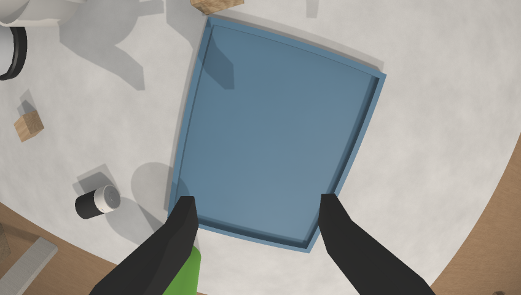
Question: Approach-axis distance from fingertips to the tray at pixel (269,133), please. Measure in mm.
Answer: 122 mm in the pointing direction.

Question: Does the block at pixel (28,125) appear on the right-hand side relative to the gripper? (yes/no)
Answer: No.

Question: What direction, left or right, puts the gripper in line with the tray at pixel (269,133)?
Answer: For the tray at pixel (269,133), it's right.

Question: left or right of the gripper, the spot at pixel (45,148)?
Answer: I'm going with left.

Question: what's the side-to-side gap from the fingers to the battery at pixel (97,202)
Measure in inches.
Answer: Should be 7.7 in to the left.

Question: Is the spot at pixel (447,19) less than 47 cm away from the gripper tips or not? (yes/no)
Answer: Yes.

